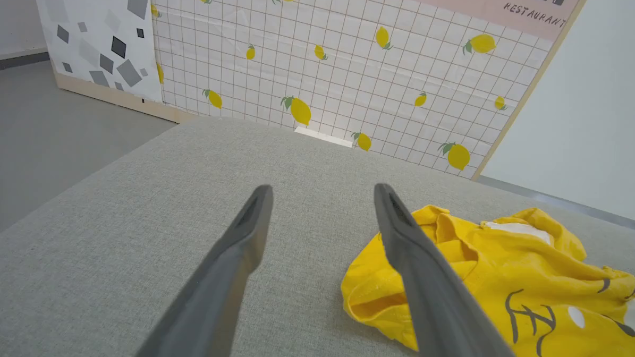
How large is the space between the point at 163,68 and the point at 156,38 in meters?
0.106

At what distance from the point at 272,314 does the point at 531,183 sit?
4.272 feet

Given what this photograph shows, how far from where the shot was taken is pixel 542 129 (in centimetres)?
97.5

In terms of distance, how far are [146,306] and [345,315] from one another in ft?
0.494

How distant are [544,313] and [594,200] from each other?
1.303 m

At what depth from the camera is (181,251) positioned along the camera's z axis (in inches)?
9.08

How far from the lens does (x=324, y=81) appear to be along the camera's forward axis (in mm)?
877

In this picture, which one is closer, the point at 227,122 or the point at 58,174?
the point at 227,122

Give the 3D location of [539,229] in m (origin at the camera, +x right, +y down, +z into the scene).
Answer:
(0.260, 0.060, 0.304)

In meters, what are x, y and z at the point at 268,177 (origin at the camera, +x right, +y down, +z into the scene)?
(-0.064, -0.001, 0.339)

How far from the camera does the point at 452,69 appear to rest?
783mm

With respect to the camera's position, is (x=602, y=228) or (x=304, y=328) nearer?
(x=304, y=328)

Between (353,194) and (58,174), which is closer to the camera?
(353,194)

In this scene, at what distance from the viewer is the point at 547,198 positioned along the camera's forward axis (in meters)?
1.102

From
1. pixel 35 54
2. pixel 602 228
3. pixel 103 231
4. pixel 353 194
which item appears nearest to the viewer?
pixel 103 231

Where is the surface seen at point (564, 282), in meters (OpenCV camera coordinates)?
(0.236, 0.100, 0.244)

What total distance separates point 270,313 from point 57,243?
19.6cm

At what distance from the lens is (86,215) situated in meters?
0.245

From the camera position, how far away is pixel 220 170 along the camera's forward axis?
338mm

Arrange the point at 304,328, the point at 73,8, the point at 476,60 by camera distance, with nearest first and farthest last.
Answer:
1. the point at 304,328
2. the point at 476,60
3. the point at 73,8

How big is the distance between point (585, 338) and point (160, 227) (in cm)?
39.3

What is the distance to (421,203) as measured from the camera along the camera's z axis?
0.351m

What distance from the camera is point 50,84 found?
3.911 ft
